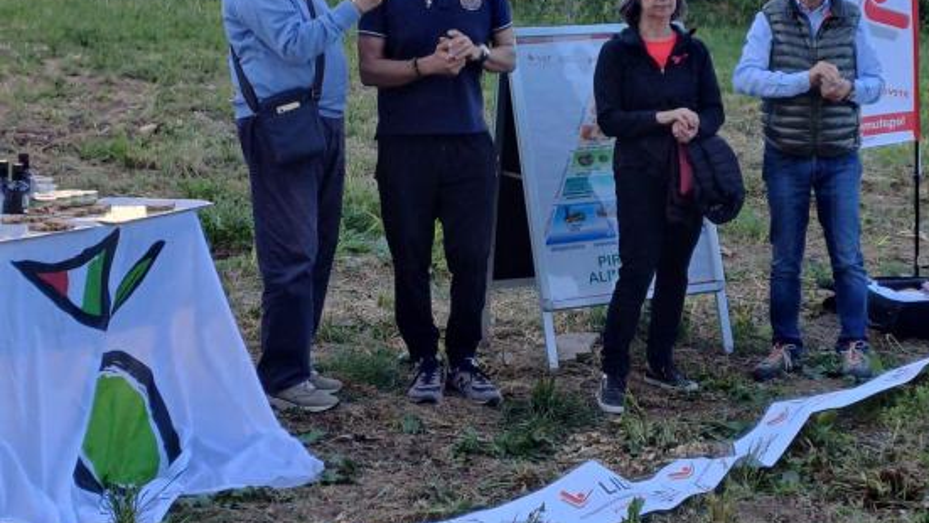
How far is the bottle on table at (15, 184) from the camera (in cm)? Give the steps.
Endpoints: (19, 152), (19, 214)
True span ≈ 19.9 cm
Span in the image = 214 - 152 = 62 px
Focal length ≈ 1440 px
Depth = focal length × true span / span in the image = 1440 × 19.9 / 62 = 462.2 cm
